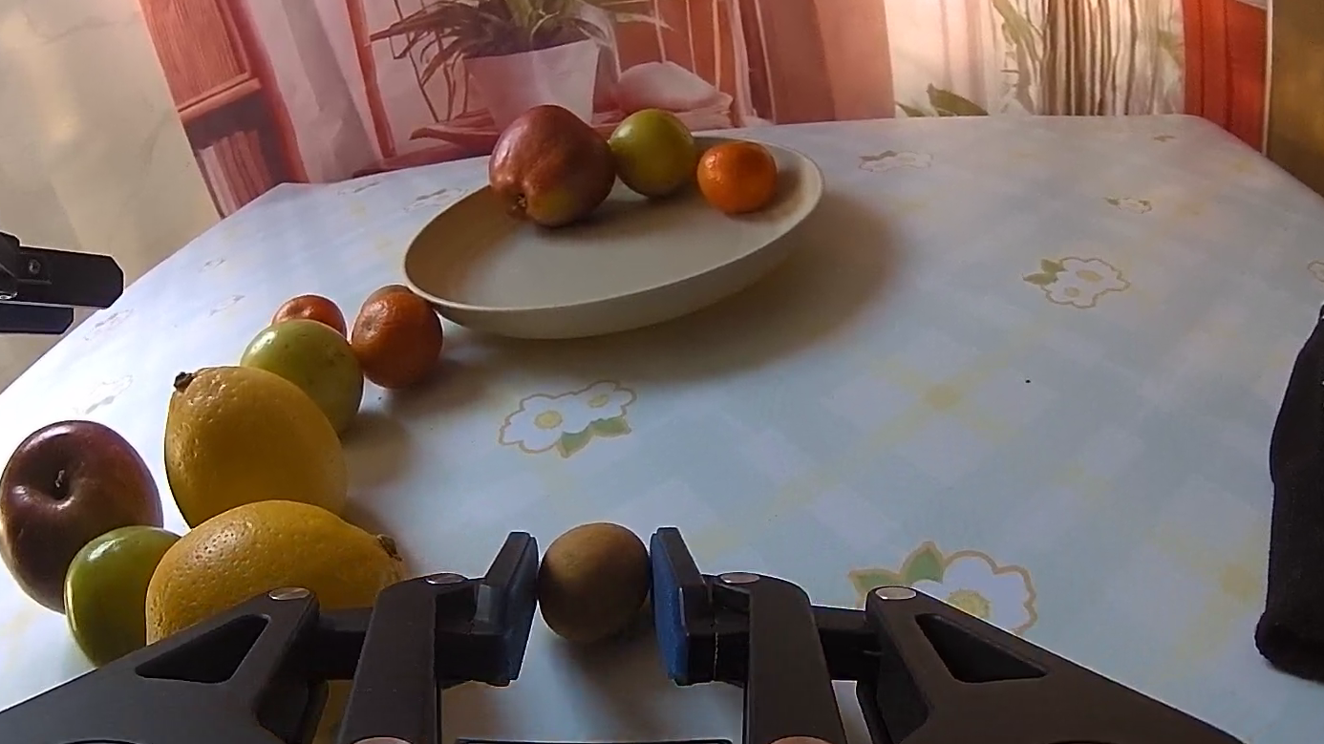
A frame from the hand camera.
Q: If a robot sorting these two by position mixed up its rule and ordered them left-to-right instead of right-to-left, which comes first, the green fruit at pixel (652, 152) or the dark red apple at pixel (77, 496)?
(1) the dark red apple (2) the green fruit
A: 1
Q: A rope from the camera is just long enough to reach the dark red apple at pixel (77, 496). Would it reach the mandarin at pixel (736, 178) too?
(1) yes (2) no
A: 2
Q: If detections are sorted by top-left-origin y in ascending order, which comes first, the dark red apple at pixel (77, 496) or the mandarin at pixel (736, 178)?
(1) the dark red apple (2) the mandarin
A: 2
Q: Does nudging the dark red apple at pixel (77, 496) toward the right edge of the picture mean closing in on the green fruit at pixel (652, 152) sideways?
(1) yes (2) no
A: 1
